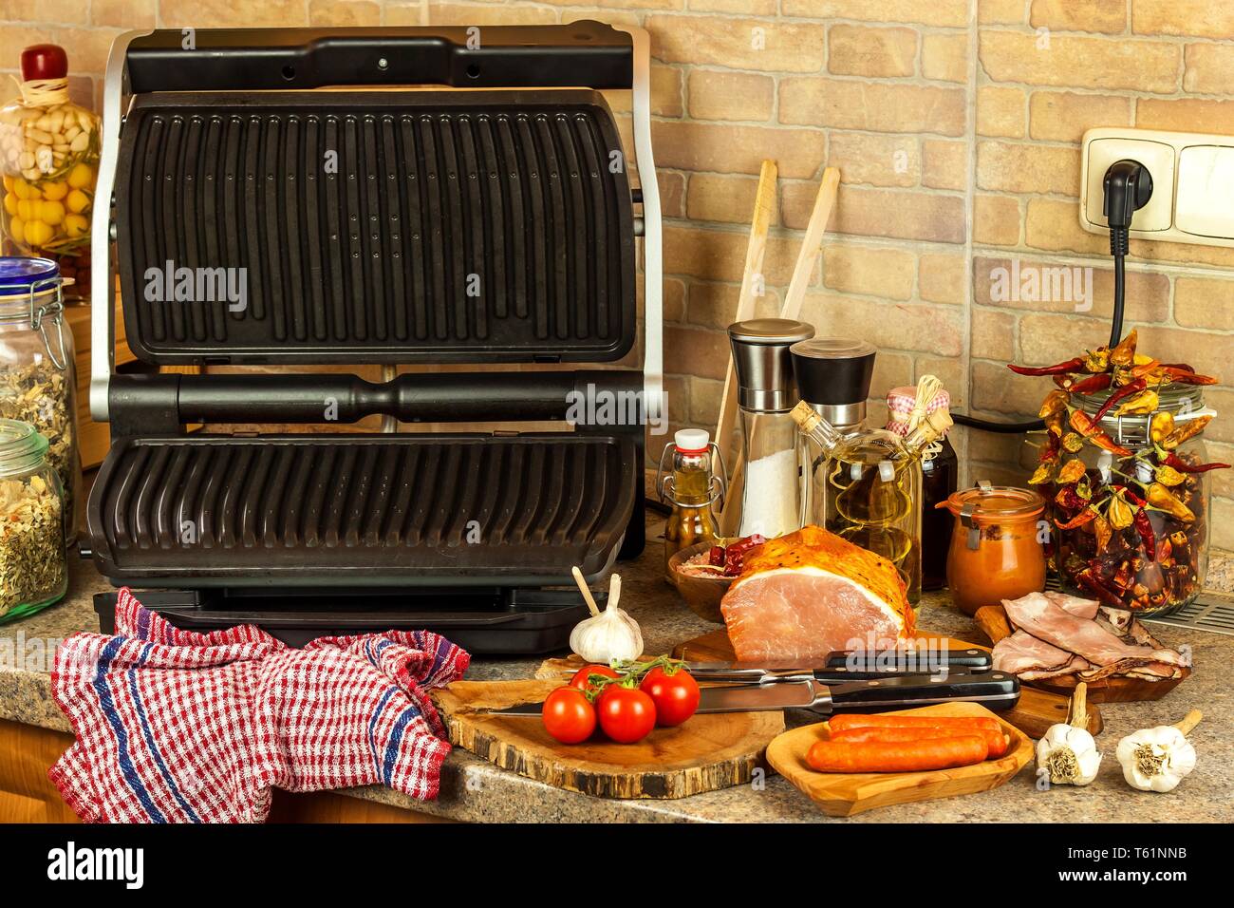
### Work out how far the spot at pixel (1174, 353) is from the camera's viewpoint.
About 1.51 m

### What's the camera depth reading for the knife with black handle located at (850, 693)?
About 1.33 m

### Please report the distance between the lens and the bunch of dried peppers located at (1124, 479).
About 1.44 m

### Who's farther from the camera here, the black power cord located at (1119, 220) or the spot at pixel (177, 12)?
The spot at pixel (177, 12)

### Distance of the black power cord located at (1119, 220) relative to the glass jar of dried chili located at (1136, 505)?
About 0.18 m

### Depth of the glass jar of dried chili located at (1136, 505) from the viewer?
About 1.44 m

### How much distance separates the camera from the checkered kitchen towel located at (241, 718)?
About 1.34 m

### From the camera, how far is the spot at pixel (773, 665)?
About 1.40 m

